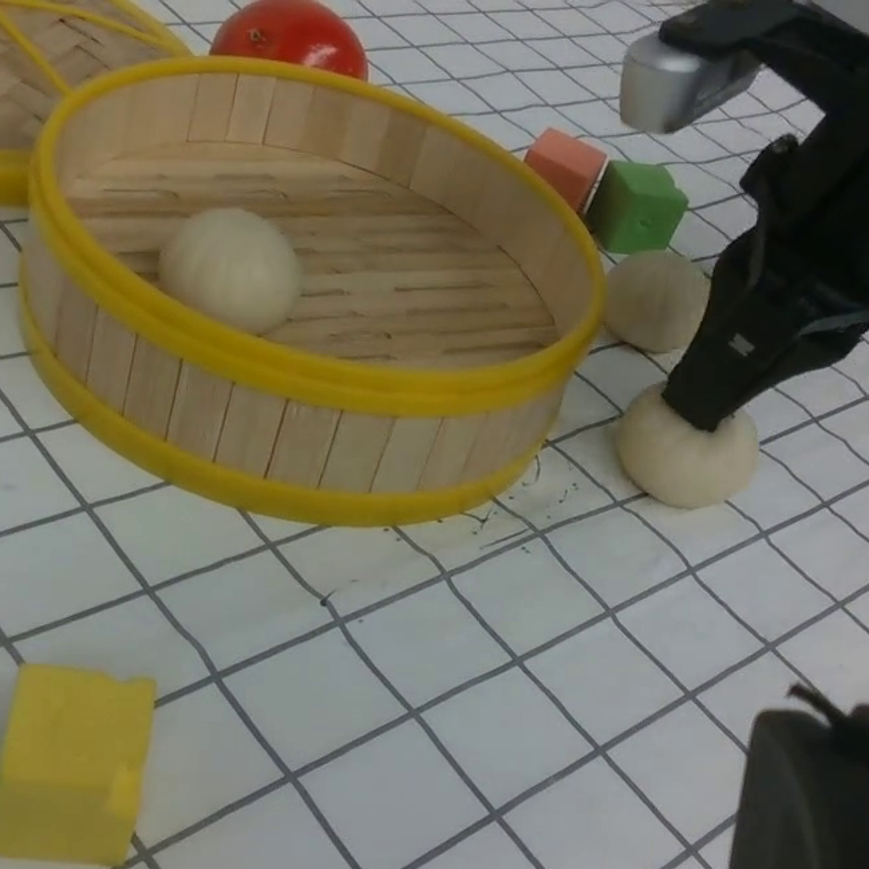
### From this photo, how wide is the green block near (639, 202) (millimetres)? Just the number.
46

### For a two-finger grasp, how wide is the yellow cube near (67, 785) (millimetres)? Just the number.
34

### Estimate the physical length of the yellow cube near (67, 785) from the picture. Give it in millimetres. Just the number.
47

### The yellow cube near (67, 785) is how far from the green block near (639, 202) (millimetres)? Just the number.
450

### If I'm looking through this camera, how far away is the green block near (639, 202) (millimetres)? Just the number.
618

